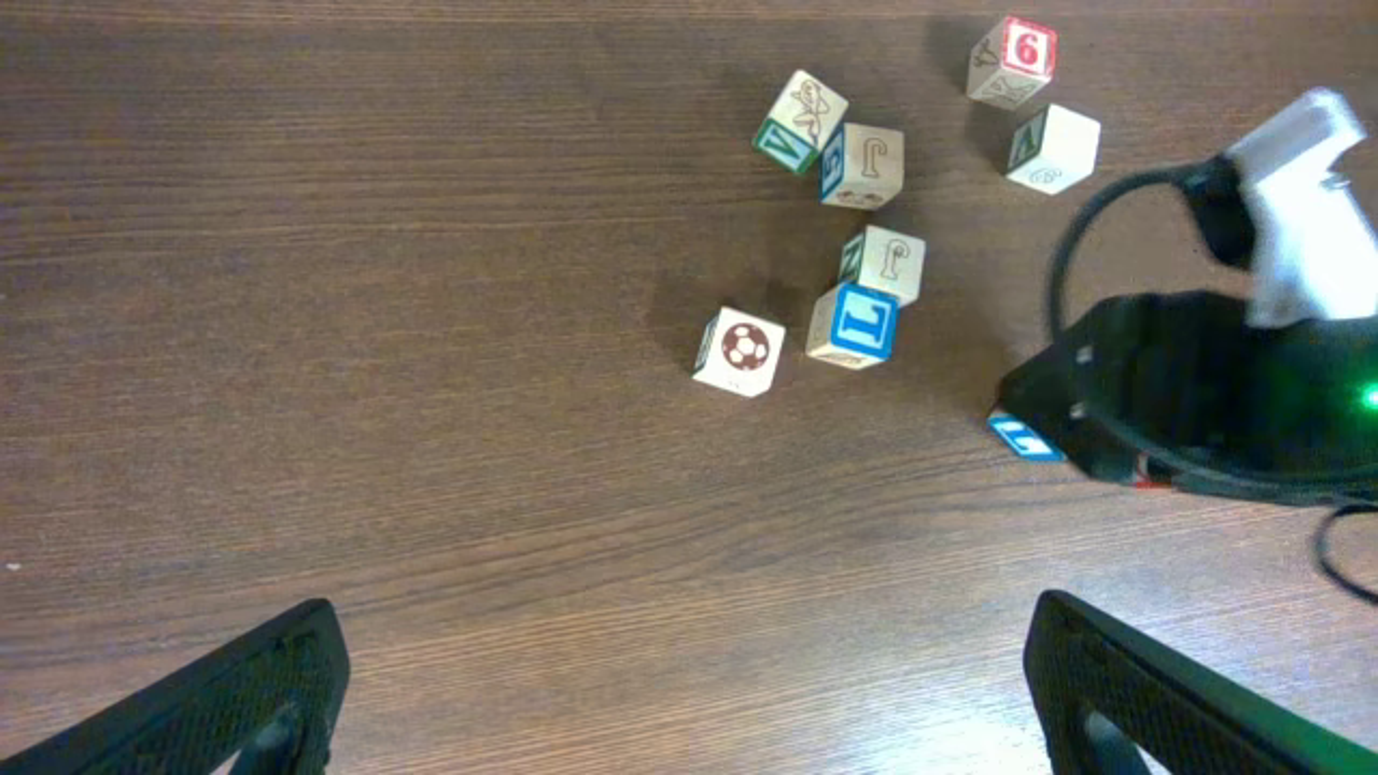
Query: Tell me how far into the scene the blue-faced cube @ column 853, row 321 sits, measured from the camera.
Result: 12.5 inches
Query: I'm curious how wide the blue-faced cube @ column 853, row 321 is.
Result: 1.5 inches
